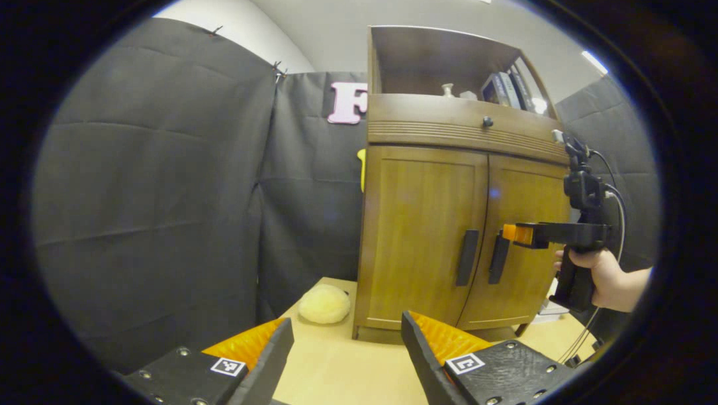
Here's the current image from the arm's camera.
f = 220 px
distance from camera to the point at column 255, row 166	99.3 centimeters
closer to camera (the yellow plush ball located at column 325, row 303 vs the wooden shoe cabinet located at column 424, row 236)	the wooden shoe cabinet
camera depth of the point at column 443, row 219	48.2 centimeters
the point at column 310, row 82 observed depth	111.7 centimeters
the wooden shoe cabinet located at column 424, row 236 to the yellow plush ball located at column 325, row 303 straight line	43.0 centimeters
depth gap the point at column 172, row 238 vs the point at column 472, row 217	8.2 centimeters
